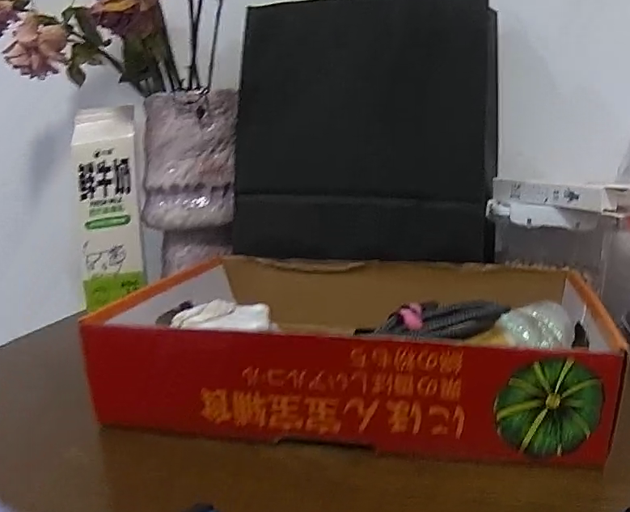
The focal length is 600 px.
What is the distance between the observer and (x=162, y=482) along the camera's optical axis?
0.991ft

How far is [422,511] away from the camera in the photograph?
26.4 centimetres

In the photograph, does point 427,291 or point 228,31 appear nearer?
point 427,291

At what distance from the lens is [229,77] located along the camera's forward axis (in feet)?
2.355

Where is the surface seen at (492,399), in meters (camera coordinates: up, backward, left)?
(-0.074, -0.297, -0.092)

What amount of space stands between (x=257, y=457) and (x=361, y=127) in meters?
0.331

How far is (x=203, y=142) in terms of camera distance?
0.612 m

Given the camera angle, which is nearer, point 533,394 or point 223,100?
point 533,394

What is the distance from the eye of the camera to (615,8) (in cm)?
53.6

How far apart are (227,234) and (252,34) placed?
21.1 centimetres

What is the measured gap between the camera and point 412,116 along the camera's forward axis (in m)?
0.526

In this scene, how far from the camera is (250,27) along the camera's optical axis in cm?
58.5

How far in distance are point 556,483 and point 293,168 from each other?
39.3 centimetres

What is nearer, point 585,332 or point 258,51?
point 585,332

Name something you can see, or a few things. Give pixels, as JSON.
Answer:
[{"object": "coiled black cable", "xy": [448, 315]}]

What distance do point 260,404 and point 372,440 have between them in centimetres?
6.7

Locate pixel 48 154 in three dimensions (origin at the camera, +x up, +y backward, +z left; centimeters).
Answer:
(17.0, -86.0, 41.3)

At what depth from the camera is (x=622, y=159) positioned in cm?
55.7
